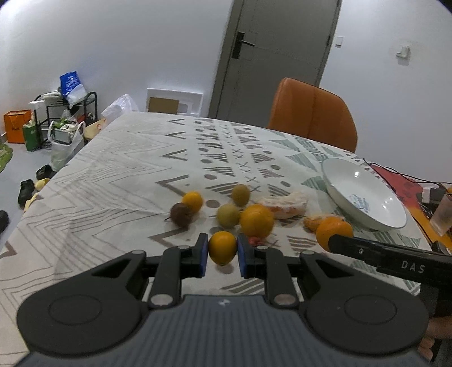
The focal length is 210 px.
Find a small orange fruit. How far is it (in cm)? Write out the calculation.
Position in the image: (192, 198)
Opposite edges: (186, 193), (200, 207)
Apparent size = √((200 − 186)² + (207 − 193)²) = 20 px
True size ≈ 2.3 cm
Depth = focal length × true size / apparent size = 210 × 2.3 / 20 = 24.1 cm
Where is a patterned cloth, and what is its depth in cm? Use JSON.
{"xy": [106, 207], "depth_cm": 21.6}
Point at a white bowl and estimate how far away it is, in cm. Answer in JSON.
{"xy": [353, 187], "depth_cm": 38.5}
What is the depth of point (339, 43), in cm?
122.7
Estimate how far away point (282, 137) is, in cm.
53.0
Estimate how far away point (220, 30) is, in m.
1.282
